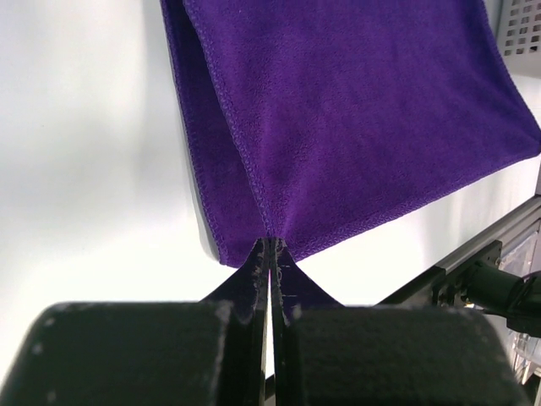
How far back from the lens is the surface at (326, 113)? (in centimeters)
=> Estimated at 24.7 centimeters.
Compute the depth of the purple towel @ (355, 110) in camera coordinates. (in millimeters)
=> I'd estimate 263 millimeters.
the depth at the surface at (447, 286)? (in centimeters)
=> About 45.7 centimeters.
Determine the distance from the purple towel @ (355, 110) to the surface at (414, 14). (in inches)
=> They're about 4.6 inches apart.
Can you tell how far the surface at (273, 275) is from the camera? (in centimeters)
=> Its depth is about 9.7 centimeters.
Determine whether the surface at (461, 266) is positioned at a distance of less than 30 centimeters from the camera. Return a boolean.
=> False
